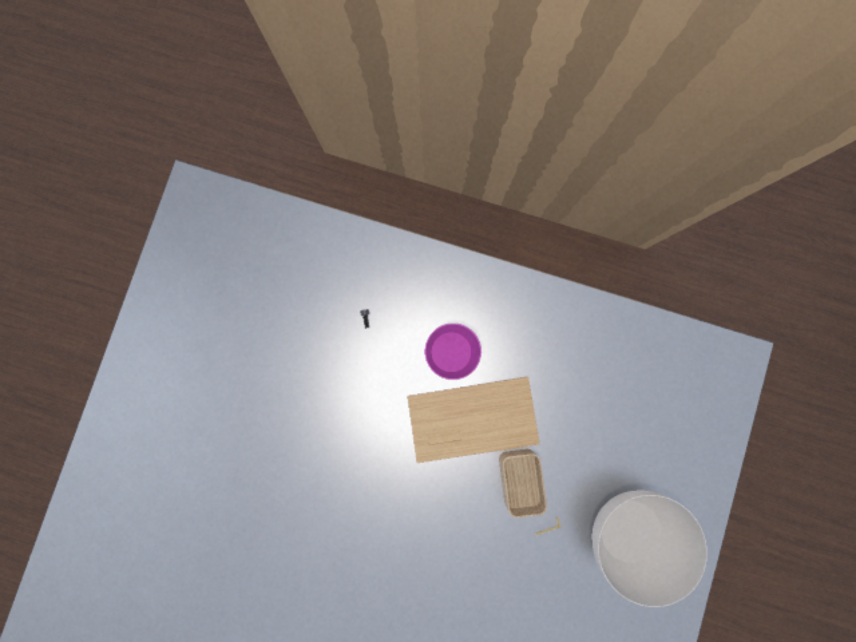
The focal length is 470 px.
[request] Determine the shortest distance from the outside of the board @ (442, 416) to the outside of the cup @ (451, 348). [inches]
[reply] 0.8 inches
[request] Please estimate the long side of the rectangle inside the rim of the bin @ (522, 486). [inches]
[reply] 3.4 inches
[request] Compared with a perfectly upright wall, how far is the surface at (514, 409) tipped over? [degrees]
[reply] 90 degrees
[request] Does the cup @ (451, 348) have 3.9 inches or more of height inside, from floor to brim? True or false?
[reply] false
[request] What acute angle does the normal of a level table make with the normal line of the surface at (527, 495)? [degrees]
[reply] 0 degrees
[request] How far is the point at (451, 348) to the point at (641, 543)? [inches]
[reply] 16.8 inches
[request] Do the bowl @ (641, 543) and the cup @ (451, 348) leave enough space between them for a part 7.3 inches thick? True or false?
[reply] true
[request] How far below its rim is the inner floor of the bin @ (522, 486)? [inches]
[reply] 1.5 inches
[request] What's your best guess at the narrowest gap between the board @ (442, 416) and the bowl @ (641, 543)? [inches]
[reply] 5.0 inches
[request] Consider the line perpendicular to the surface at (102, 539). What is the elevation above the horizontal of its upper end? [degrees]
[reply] 90 degrees
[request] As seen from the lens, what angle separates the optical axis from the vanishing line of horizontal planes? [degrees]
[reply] 85 degrees
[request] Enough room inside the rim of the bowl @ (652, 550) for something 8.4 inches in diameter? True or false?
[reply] false
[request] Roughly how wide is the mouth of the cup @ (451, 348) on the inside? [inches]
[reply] 3.2 inches
